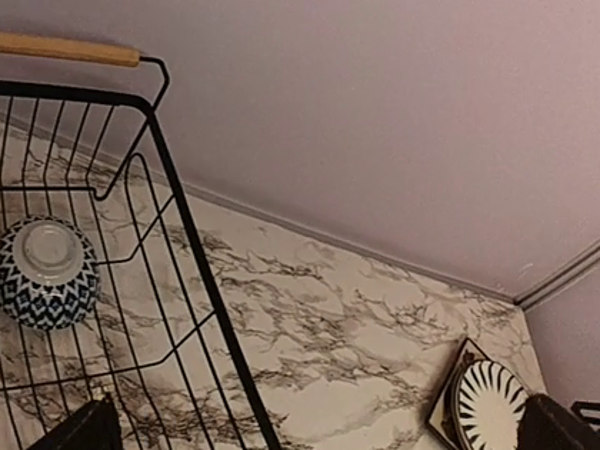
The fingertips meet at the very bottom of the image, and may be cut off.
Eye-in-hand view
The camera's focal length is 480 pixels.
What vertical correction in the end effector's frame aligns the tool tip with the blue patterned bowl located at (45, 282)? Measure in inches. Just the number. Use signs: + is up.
-5.8
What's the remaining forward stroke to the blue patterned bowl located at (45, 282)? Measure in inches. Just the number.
9.3
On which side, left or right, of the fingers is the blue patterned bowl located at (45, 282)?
left
